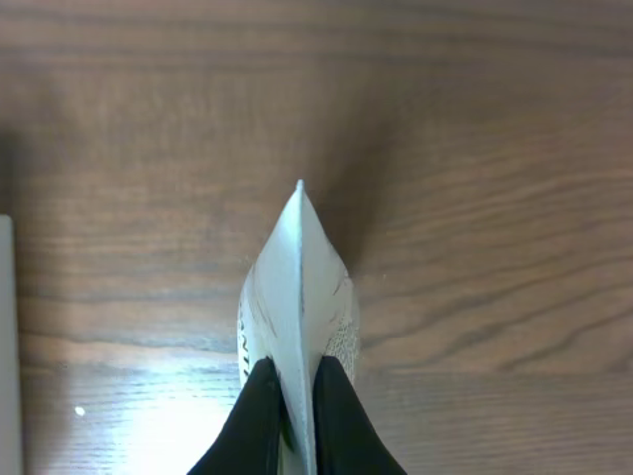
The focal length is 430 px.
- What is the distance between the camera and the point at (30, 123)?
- around 266 millimetres
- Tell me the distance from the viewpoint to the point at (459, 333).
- around 267 millimetres
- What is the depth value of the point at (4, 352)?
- around 252 millimetres
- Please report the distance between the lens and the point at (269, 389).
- around 76 millimetres
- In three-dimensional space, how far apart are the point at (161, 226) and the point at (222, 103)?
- around 86 millimetres
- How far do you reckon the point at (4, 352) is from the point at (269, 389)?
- around 257 millimetres
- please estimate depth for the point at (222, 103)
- around 265 millimetres
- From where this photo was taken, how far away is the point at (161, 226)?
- around 266 millimetres
